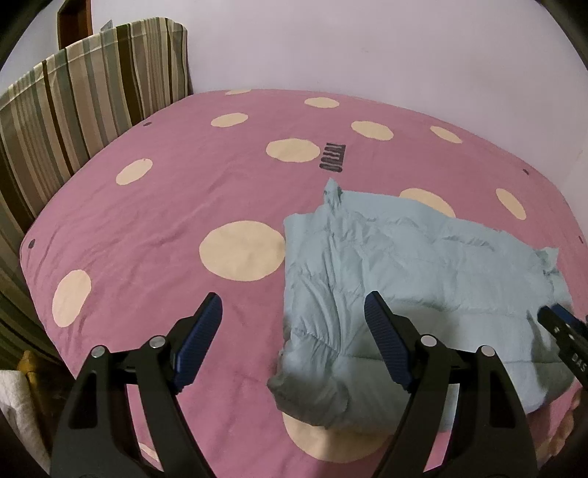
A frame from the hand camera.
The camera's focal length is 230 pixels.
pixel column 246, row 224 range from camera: 30.3 cm
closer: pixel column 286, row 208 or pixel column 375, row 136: Pixel column 286, row 208
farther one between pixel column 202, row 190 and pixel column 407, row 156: Pixel column 407, row 156
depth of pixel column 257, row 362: 18.9 cm
